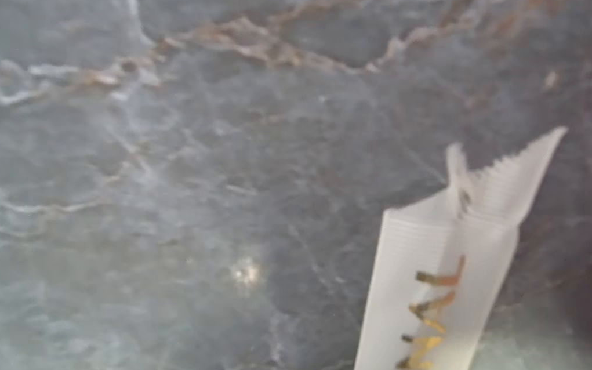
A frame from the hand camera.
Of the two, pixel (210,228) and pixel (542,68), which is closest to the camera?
pixel (542,68)
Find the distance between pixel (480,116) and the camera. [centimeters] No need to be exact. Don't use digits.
six centimetres
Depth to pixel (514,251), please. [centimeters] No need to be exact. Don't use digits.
seven centimetres
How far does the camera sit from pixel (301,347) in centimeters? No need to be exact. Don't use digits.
eight centimetres
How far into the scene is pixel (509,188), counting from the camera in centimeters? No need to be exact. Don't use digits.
six centimetres
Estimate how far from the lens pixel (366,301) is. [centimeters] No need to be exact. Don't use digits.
eight centimetres
